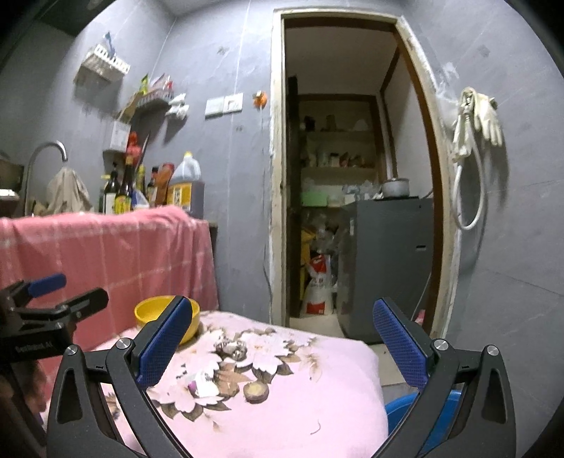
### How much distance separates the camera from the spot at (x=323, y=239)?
169.3 centimeters

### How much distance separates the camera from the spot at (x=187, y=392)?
22.5 centimeters

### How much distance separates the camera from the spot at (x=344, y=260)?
134.8 centimeters

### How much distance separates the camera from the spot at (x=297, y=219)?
161.9 centimeters

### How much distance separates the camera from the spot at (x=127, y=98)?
74.4 centimeters

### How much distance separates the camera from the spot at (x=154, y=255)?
45.1 centimeters

